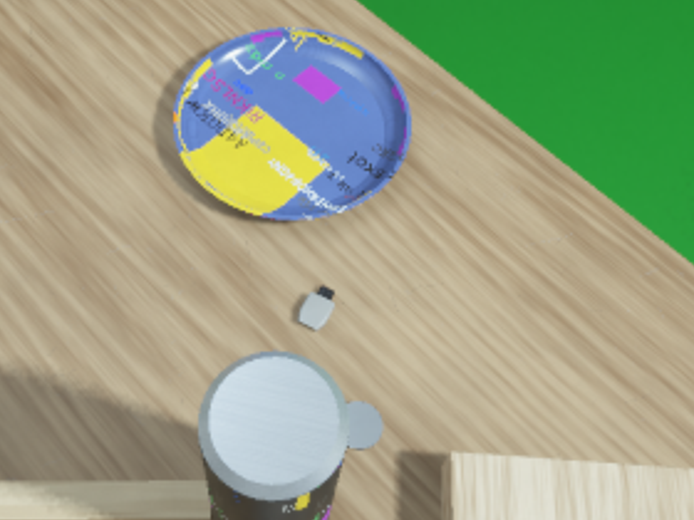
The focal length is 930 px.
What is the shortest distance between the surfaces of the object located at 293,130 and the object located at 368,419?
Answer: About 0.100 metres
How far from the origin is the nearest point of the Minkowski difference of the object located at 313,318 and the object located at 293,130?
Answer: About 0.037 metres
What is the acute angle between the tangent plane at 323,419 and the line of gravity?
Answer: About 90°
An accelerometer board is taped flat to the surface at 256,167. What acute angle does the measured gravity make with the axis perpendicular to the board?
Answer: About 0°
